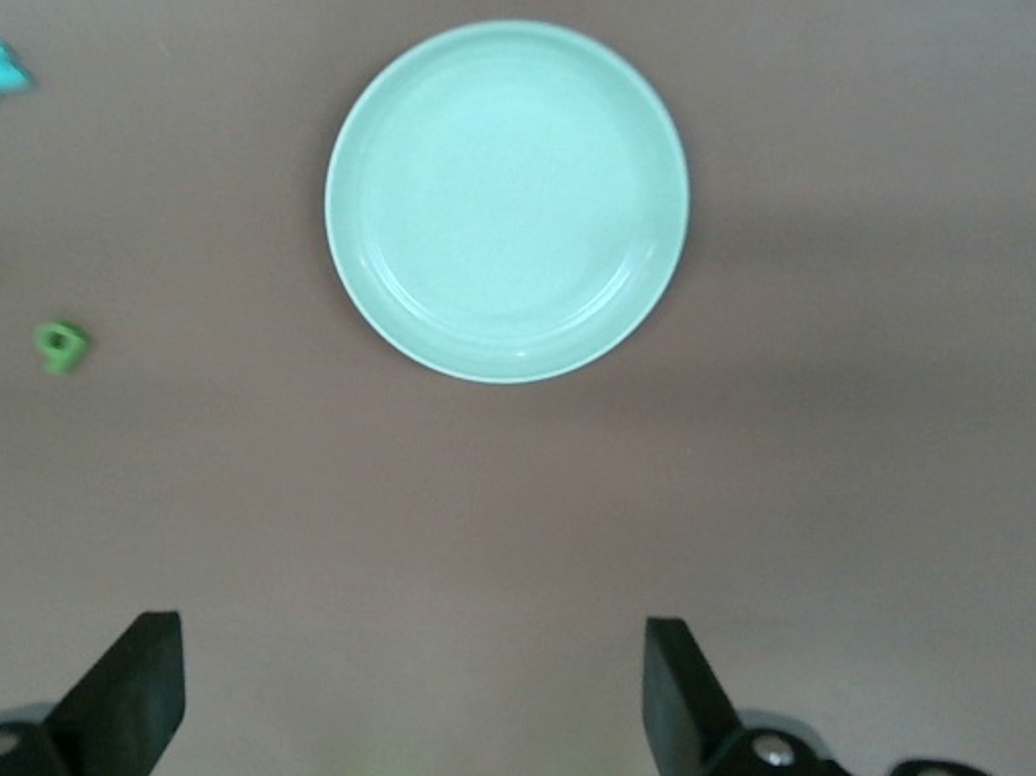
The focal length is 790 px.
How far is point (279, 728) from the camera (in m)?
0.593
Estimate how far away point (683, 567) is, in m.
0.544
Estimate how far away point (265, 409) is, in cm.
50.0
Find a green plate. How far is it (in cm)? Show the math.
Position in the image: (510, 177)
Endpoints: (326, 202), (687, 202)
Span in pixels = 687 - 326 = 361 px
True span ≈ 19.8 cm
Depth = focal length · true span / span in pixels = 790 · 19.8 / 361 = 43.3 cm
